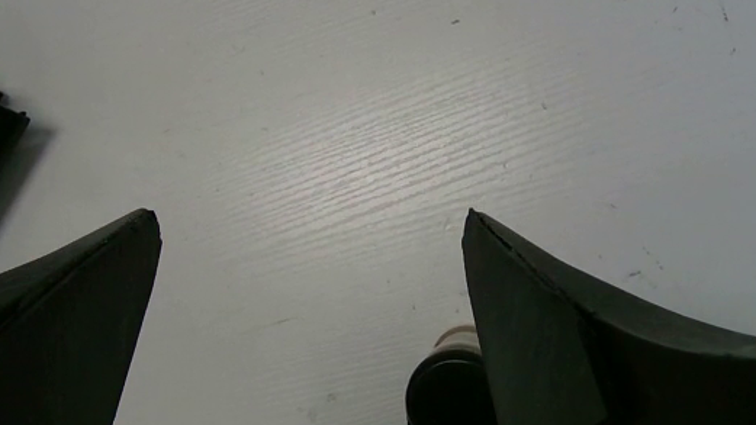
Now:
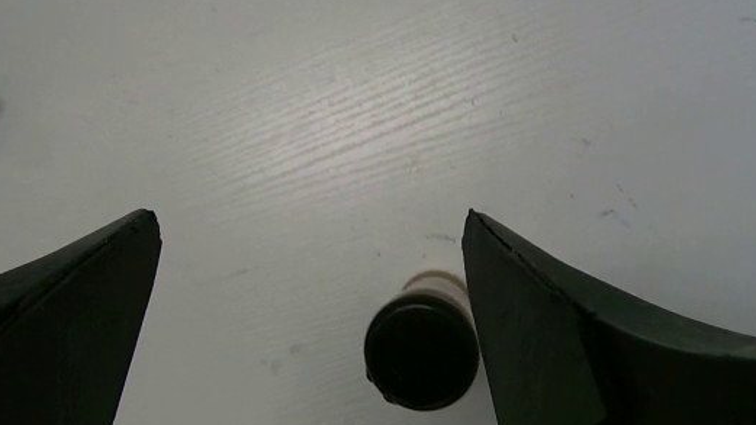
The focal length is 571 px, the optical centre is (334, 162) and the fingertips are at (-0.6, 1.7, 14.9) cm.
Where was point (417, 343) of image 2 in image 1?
[455, 395]
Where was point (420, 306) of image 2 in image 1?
[457, 361]
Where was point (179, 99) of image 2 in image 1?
[226, 154]
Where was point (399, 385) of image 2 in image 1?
out of view
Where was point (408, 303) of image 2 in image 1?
[446, 358]
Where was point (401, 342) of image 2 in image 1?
[440, 395]
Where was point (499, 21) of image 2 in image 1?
[530, 90]
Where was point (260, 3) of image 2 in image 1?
[305, 68]
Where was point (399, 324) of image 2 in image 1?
[439, 377]
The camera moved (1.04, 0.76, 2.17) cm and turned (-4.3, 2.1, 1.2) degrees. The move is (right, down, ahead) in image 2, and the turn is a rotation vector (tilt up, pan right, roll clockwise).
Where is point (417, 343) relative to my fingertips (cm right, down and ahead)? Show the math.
In image 1: (455, 395)
Lens distortion: small
Corrected for the turn = (455, 395) rotated by (4.3, -2.1, -1.2) degrees = (435, 343)
Shift in x = 435 - 417 = 18 px
Pixels from centre = 435 - 334 = 101 px
Depth = (focal length · move right - pixels from centre · move ahead) / shift = (571 · 1.04 - 101 · 2.17) / 18 = (593.84 - 219.17) / 18 = 374.67 / 18 = 20.8 cm
Right of the camera = (x - centre x) · depth / focal length = (417 - 334) · 20.8 / 571 = 3.0 cm
Down from the camera = (y - centre y) · depth / focal length = (343 - 162) · 20.8 / 571 = 6.6 cm
From the fingertips = (right, down, depth) - fingertips = (3.0, 6.6, 20.8) - (-0.6, 1.7, 14.9) = (3.6, 4.9, 5.9) cm
Between the fingers? no
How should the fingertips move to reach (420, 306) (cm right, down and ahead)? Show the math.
In image 1: (457, 361)
Lens distortion: small, but the parallax is too slight for a reliable depth
Depth ≈ 20.0 cm
Right of the camera = (x - centre x) · depth / focal length = (420 - 334) · 20.0 / 571 = 3.0 cm
Down from the camera = (y - centre y) · depth / focal length = (306 - 162) · 20.0 / 571 = 5.0 cm
From the fingertips = (right, down, depth) - fingertips = (3.0, 5.0, 20.0) - (-0.6, 1.7, 14.9) = (3.6, 3.3, 5.1) cm
Between the fingers? no
